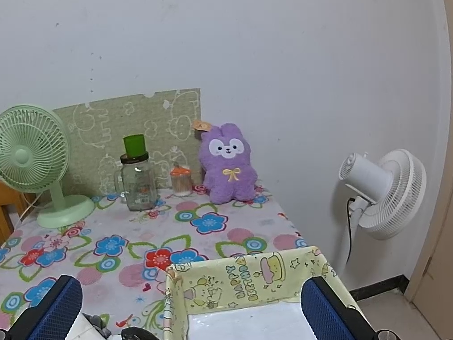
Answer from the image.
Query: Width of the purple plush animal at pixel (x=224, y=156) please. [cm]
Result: 12.2 centimetres
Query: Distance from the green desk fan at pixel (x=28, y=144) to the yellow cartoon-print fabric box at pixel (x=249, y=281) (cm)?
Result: 51.7 centimetres
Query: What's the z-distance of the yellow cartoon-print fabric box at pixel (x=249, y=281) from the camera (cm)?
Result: 33.4 centimetres
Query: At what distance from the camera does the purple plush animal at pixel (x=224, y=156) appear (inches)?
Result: 26.9 inches
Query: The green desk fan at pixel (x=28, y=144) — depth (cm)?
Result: 51.5 centimetres
